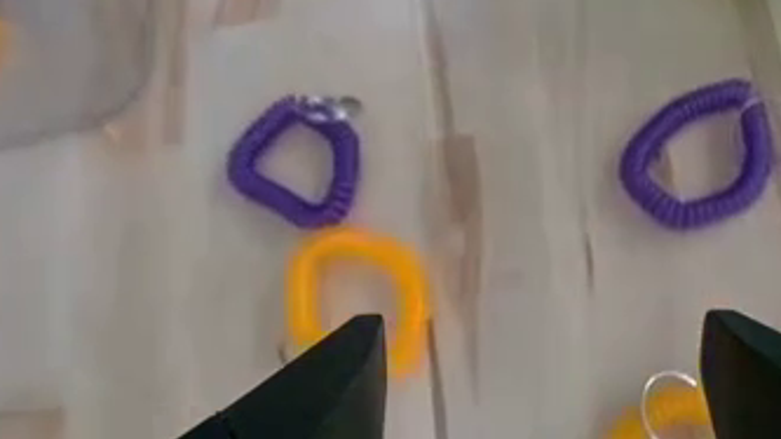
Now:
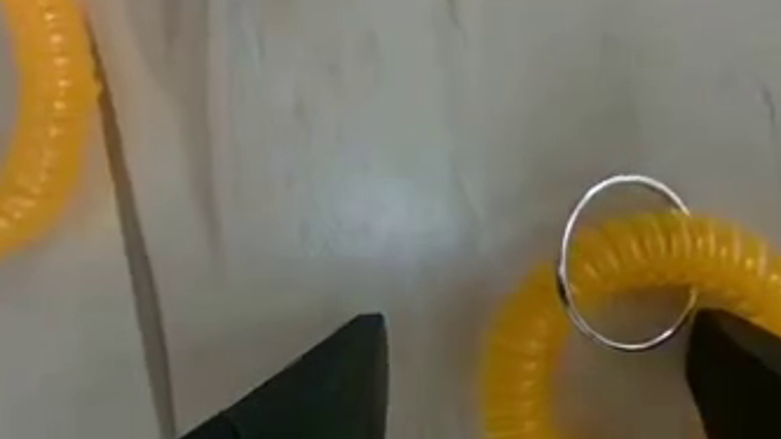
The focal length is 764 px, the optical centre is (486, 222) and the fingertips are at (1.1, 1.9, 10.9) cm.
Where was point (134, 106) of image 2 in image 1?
[443, 325]
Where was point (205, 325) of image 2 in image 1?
[467, 432]
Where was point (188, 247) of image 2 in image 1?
[462, 392]
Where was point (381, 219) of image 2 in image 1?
[553, 385]
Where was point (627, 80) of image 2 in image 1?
[669, 324]
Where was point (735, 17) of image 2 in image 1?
[718, 295]
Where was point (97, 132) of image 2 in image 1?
[424, 336]
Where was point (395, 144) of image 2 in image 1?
[561, 350]
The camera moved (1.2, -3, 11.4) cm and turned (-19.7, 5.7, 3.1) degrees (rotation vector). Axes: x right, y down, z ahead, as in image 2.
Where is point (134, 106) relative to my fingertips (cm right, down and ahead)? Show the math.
In image 1: (443, 325)
Lens distortion: small
Corrected for the turn = (443, 325) rotated by (19.7, -5.7, -3.1) degrees = (363, 63)
Shift in x = 363 - 134 = 229 px
Pixels from centre = 363 - 486 = -123 px
Depth = (focal length * move right - pixels from centre * move ahead) / shift = (764 * 1.2 - (-123) * 11.4) / 229 = (916.8 - (-1402.2)) / 229 = 2319 / 229 = 10.1 cm
Right of the camera = (x - centre x) * depth / focal length = (134 - 486) * 10.1 / 764 = -4.7 cm
Down from the camera = (y - centre y) * depth / focal length = (106 - 222) * 10.1 / 764 = -1.5 cm
Offset = (right, down, depth) - fingertips = (-4.7, -1.5, 10.1) - (1.1, 1.9, 10.9) = (-5.8, -3.4, -0.8) cm
Between the fingers? no
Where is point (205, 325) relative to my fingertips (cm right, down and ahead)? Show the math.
In image 1: (467, 432)
Lens distortion: small
Corrected for the turn = (467, 432) rotated by (19.7, -5.7, -3.1) degrees = (396, 167)
Shift in x = 396 - 205 = 191 px
Pixels from centre = 396 - 486 = -90 px
Depth = (focal length * move right - pixels from centre * move ahead) / shift = (764 * 1.2 - (-90) * 11.4) / 191 = (916.8 - (-1026)) / 191 = 1942.8 / 191 = 10.2 cm
Right of the camera = (x - centre x) * depth / focal length = (205 - 486) * 10.2 / 764 = -3.8 cm
Down from the camera = (y - centre y) * depth / focal length = (325 - 222) * 10.2 / 764 = 1.4 cm
Offset = (right, down, depth) - fingertips = (-3.8, 1.4, 10.2) - (1.1, 1.9, 10.9) = (-4.9, -0.5, -0.7) cm
Between the fingers? maybe
